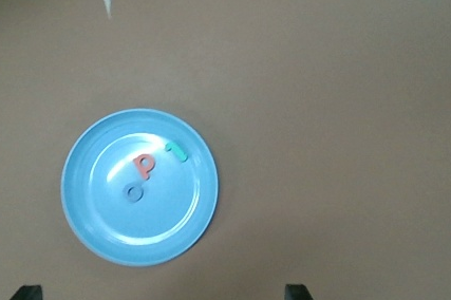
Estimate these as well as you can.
**In the real world, how wide is the blue plate at pixel <139, 179>, in centimeters? Round it. Don't use digits.**
twenty centimetres

**How far does the blue plate at pixel <139, 179> lie from the point of view of this shot, in centimeters? Round it. Don't use digits.**
fifty-four centimetres

